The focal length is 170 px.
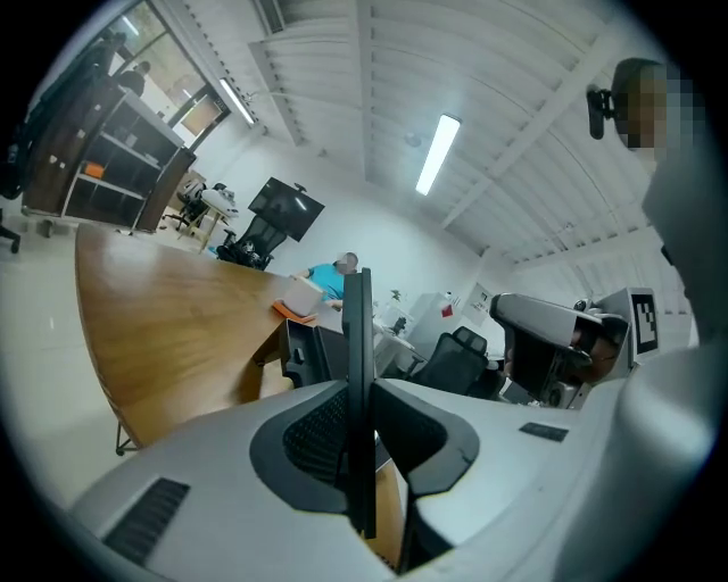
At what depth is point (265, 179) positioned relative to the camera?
2.834m

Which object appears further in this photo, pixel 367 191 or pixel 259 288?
pixel 367 191

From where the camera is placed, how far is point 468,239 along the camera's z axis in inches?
109.90

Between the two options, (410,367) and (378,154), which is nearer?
(410,367)

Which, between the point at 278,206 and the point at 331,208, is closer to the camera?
the point at 278,206

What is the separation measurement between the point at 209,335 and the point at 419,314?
226.2cm

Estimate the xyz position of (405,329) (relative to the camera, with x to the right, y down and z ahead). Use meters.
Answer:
(0.406, 0.412, 1.652)

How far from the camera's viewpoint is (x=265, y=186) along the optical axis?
2.442m

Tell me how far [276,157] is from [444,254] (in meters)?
3.915

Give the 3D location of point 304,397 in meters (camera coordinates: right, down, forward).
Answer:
(-0.032, 0.059, 0.080)

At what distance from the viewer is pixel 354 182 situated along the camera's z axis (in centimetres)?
286.4

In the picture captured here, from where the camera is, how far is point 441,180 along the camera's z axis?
2102 mm

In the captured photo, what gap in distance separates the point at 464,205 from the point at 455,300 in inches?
54.05

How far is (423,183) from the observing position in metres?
1.882

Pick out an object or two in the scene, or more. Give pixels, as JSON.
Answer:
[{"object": "black handset", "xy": [357, 340]}]

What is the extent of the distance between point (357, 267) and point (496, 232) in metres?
2.313

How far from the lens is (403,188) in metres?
2.776

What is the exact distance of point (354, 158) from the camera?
271.5 centimetres
